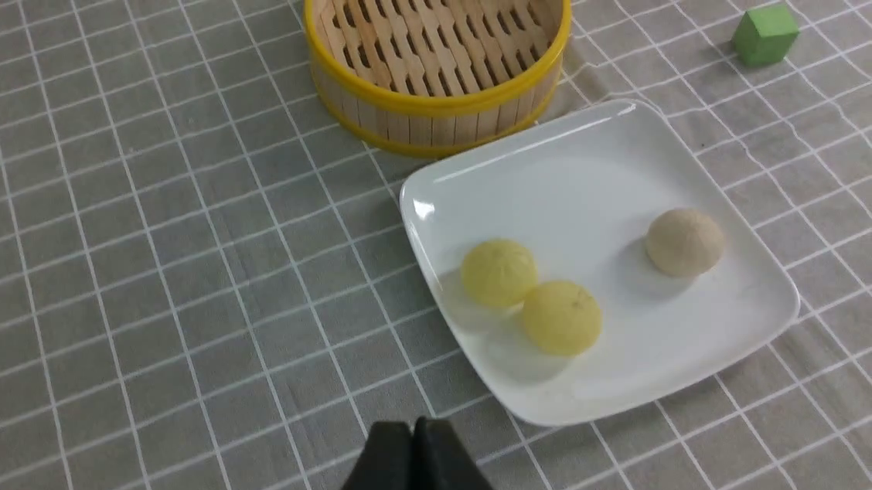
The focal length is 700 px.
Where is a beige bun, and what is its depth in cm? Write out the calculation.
Position in the image: (685, 242)
Edge pixels: (664, 213), (704, 272)
Size in the image = √((704 - 664)² + (272 - 213)²) = 71 px
Real size ≈ 4.9 cm
Distance from the camera = focal length · real size / size in the image = 700 · 4.9 / 71 = 48.3 cm
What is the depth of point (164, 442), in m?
0.473
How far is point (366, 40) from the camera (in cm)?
60.6
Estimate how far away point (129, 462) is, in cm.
46.7
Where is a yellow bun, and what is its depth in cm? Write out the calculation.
Position in the image: (498, 273)
Edge pixels: (467, 252), (528, 293)
Size in the image = √((528 - 467)² + (293 - 252)²) = 73 px
Real size ≈ 5.1 cm
Distance from the camera = focal length · real size / size in the image = 700 · 5.1 / 73 = 48.9 cm
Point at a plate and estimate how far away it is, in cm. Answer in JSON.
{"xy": [579, 171], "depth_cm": 55.7}
